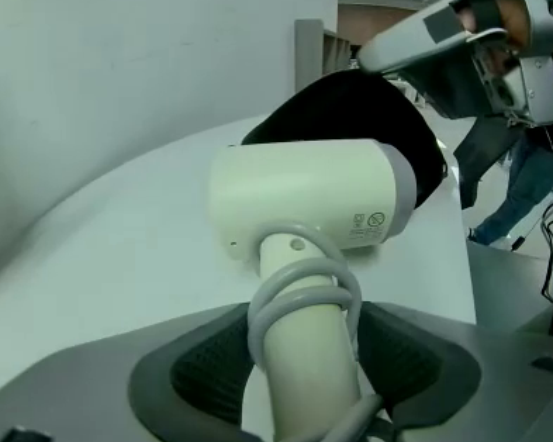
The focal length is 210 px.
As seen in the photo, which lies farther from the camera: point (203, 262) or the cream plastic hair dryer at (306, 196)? Point (203, 262) is deeper.
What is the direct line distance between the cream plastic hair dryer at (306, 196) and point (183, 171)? About 27.3 cm, straight-line.
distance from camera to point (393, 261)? 17.6 cm from the camera.
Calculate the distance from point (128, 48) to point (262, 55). About 52.9 cm apart.
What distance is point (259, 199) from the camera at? It's 10.4 cm away.
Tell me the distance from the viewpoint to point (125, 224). Estimated at 23.5 cm.
